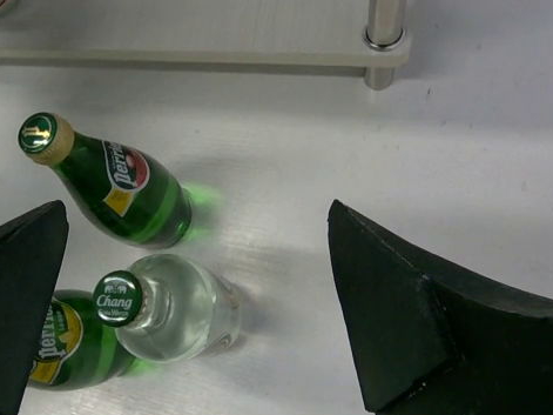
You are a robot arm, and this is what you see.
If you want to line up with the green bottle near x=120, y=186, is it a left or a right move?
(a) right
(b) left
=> (b) left
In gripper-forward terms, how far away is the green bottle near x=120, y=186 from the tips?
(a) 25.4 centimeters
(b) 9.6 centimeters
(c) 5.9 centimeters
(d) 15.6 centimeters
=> (b) 9.6 centimeters
